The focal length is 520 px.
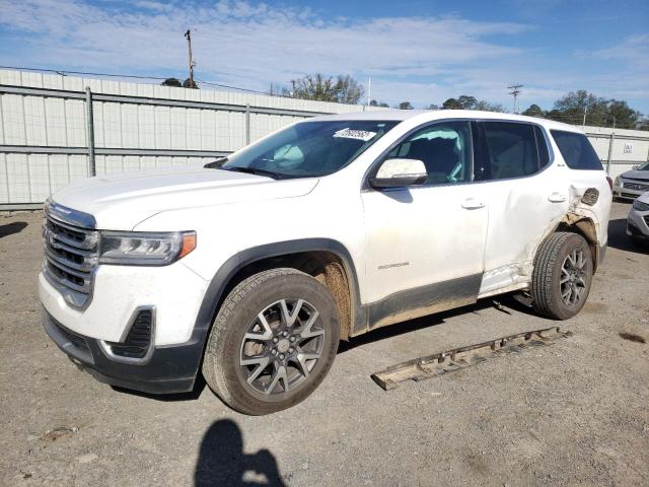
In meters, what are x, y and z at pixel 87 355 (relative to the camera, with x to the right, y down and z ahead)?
(-1.23, 0.58, 2.69)

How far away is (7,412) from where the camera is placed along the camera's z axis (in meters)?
2.99

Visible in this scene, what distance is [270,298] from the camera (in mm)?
2863

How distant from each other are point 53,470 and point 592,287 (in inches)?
233

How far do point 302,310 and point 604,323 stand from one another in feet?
11.1

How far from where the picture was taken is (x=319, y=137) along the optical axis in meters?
3.96

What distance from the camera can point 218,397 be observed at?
9.66 feet

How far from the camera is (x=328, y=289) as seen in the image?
3.21 meters

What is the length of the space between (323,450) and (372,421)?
0.42 m

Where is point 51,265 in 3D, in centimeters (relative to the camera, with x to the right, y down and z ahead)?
(-160, 13, 302)

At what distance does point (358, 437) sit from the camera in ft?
9.45

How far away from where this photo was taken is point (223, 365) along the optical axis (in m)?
2.78

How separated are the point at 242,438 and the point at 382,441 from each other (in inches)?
30.4

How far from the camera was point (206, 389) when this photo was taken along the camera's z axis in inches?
133

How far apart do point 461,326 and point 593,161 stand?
7.21 ft

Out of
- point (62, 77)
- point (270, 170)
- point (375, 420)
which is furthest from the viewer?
point (62, 77)

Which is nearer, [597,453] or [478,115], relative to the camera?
[597,453]

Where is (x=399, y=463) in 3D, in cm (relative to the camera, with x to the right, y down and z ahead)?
(39, 114, 267)

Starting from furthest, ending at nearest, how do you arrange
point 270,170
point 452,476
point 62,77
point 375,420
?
1. point 62,77
2. point 270,170
3. point 375,420
4. point 452,476

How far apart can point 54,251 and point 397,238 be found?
6.83 feet

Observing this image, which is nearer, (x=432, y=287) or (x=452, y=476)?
(x=452, y=476)

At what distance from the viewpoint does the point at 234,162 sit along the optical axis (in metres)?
4.11
